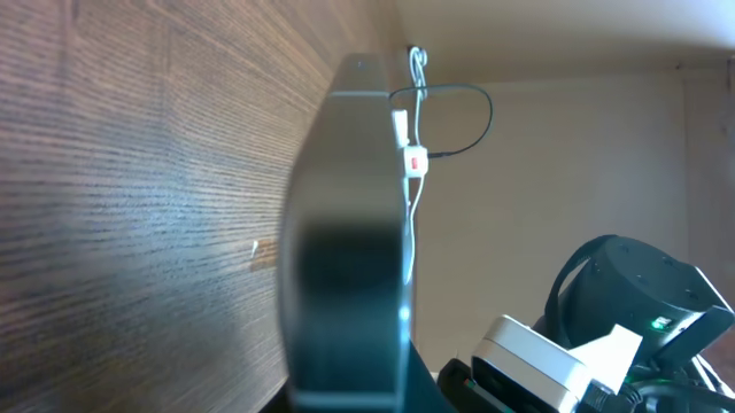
[request] Let me know the depth of the spot at pixel <547, 51>. Give it in mm.
[reply] 813
[request] Is the spot at pixel <238, 374> further back in the scene than the phone at <346, 242>?
[reply] Yes.
[request] How far is the spot at pixel <186, 299> from where the picture was taken, in mm?
[reply] 154
[request] The spot at pixel <547, 51> from the phone at <346, 242>, distance, in mm?
[reply] 928
